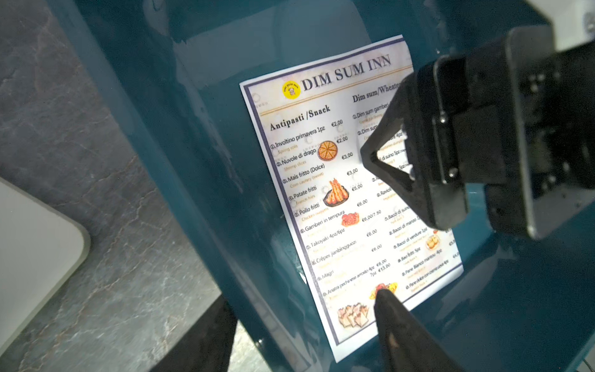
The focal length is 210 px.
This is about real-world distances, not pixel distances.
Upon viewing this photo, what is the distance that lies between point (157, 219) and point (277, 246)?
8.4 centimetres

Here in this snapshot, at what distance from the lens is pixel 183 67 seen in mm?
141

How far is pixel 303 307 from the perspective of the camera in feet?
0.538

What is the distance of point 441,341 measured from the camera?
6.89 inches

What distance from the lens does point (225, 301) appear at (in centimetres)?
8.5

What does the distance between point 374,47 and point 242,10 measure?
10.7 centimetres

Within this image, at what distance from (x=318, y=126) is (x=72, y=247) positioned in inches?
6.76

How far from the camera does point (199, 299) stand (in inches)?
6.05

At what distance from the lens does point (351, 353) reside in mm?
173

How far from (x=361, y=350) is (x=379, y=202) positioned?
0.377 feet

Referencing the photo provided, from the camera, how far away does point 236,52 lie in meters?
0.149

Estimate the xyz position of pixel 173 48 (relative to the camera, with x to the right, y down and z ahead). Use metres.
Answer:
(-0.081, -0.085, 0.139)

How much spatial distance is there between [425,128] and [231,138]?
0.118m

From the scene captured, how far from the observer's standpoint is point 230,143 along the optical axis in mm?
150

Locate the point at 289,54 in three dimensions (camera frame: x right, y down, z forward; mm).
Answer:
(-6, -92, 157)

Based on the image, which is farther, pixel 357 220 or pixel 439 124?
pixel 357 220

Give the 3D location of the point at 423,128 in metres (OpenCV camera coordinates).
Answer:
(0.056, -0.024, 0.093)

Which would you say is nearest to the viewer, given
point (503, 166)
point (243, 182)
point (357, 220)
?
point (503, 166)

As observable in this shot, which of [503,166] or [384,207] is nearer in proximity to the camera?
[503,166]

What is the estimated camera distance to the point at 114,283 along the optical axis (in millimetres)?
142

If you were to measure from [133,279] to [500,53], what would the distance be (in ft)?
0.706

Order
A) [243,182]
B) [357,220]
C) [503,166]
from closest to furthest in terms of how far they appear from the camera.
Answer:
[503,166] → [243,182] → [357,220]

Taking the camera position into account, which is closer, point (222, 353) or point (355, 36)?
point (222, 353)
